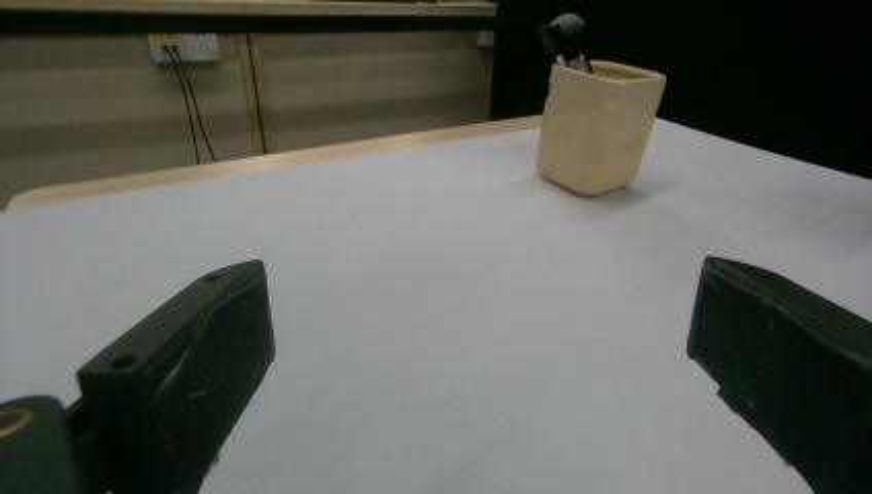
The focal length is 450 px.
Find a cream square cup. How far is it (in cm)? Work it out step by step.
Position in the image: (599, 128)
Endpoints: (544, 115), (646, 140)
Apparent span = √((646 - 544)² + (140 - 115)²) = 105 px
True span ≈ 9.6 cm
Depth = focal length × true span / apparent span = 450 × 9.6 / 105 = 41.1 cm
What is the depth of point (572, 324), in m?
0.270
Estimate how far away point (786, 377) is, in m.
0.067
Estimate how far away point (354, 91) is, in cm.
158.2
